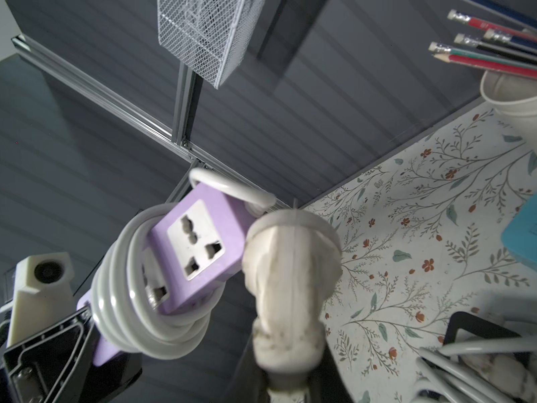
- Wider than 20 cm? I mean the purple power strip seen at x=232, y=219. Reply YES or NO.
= NO.
